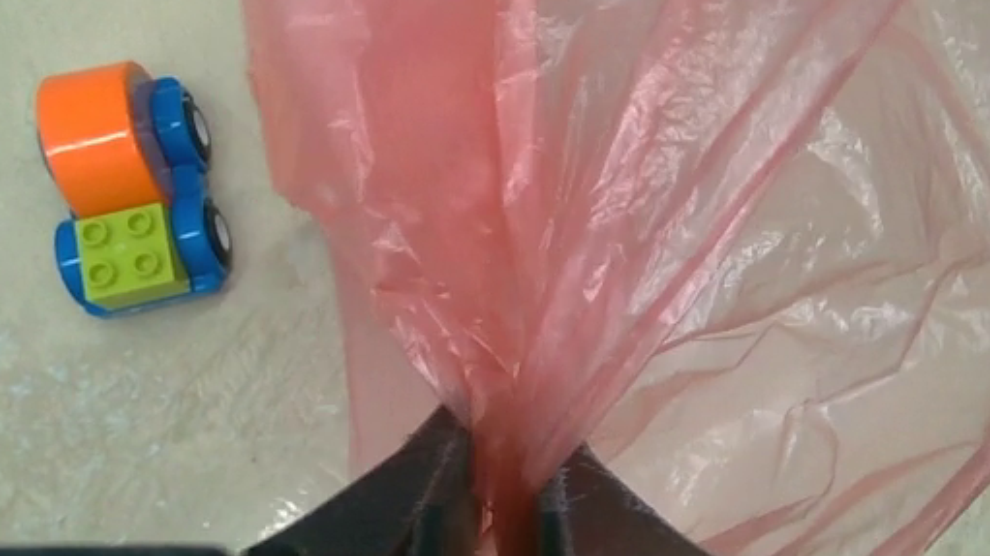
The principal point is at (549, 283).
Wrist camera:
Express the orange-and-blue toy's location in a fingertip-centered frame whose axes match the camera (x right, y up, z forward). Units: centimetres.
Answer: [-14.5, 4.0, 13.4]
